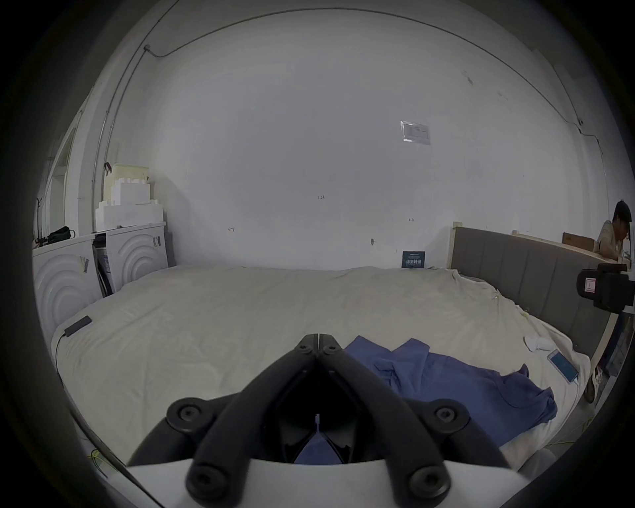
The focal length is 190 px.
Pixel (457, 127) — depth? 0.961 meters
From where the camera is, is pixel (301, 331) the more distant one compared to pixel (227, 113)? nope
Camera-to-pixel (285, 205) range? 1.189 meters
